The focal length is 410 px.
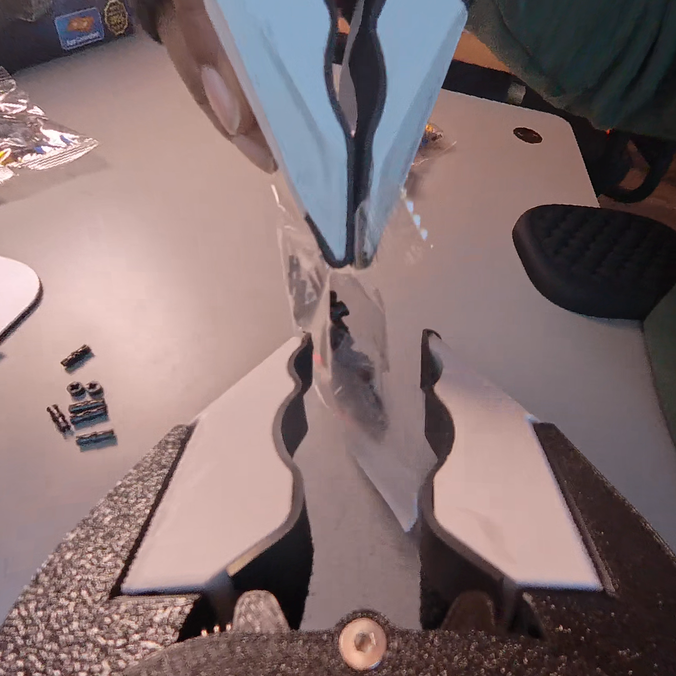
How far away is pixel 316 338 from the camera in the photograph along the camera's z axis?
0.131 metres

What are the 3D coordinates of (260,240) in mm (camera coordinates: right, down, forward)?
(-56, -71, 331)

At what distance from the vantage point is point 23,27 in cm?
43.7

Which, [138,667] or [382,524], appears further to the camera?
[382,524]

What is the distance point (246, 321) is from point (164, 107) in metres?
0.282

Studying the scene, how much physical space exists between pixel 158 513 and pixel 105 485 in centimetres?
15.9

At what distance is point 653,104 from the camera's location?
0.813 feet

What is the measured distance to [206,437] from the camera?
0.299 ft

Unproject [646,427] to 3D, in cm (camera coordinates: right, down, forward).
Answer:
(20.3, 5.9, 24.8)

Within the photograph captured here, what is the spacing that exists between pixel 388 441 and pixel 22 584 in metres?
0.175

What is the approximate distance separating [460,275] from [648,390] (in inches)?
6.23

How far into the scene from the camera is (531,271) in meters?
0.331

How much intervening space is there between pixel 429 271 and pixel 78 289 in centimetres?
24.2

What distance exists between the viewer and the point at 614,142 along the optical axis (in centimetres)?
87.5

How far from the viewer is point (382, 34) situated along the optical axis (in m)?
0.101

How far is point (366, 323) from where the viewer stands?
12.8 centimetres

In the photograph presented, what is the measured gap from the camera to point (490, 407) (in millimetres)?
95

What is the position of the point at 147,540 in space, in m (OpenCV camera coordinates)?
(-0.031, 0.034, 0.069)
